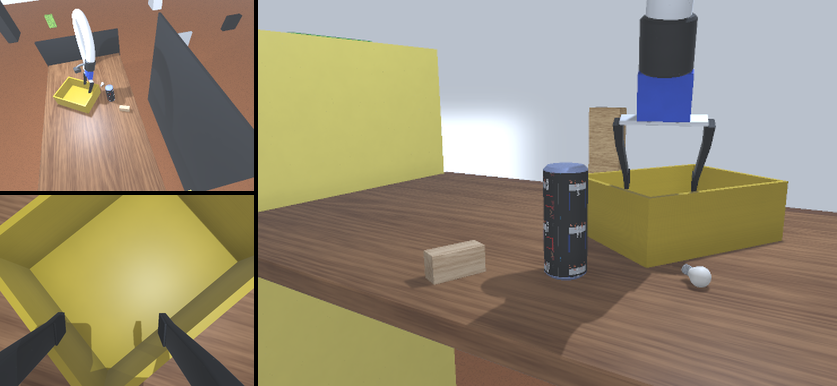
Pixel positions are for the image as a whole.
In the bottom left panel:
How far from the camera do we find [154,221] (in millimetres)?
256

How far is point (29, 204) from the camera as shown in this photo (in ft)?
0.543

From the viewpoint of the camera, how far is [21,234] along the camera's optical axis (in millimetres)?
181

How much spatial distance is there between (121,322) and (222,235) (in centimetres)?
17.9

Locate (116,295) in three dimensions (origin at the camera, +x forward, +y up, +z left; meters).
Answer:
(0.247, -0.007, 0.015)

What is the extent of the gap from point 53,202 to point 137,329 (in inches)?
7.06

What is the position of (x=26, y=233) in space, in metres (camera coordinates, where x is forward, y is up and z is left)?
(0.185, 0.060, 0.108)

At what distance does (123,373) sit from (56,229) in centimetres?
18.4

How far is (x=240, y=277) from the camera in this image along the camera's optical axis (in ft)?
0.613

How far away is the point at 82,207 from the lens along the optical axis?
8.50 inches

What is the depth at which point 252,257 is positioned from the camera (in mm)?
220

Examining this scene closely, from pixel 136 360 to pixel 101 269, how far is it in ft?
0.422

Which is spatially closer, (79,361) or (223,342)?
(79,361)

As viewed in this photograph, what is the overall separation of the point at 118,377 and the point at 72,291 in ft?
0.417

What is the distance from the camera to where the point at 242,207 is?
191 millimetres

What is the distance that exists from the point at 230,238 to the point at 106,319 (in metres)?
0.195

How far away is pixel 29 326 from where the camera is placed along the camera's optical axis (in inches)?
6.16

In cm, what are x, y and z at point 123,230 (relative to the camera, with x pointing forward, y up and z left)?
(25.4, 8.6, 0.6)

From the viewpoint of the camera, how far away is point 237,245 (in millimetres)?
233
